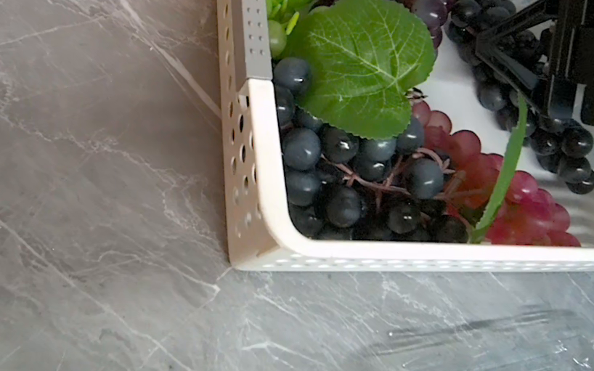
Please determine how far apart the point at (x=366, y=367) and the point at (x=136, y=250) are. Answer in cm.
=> 13.0 cm.
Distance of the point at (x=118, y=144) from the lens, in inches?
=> 9.5 in.
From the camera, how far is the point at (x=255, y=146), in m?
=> 0.180 m.
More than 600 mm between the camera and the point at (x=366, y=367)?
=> No.
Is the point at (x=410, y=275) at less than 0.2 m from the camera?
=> No.
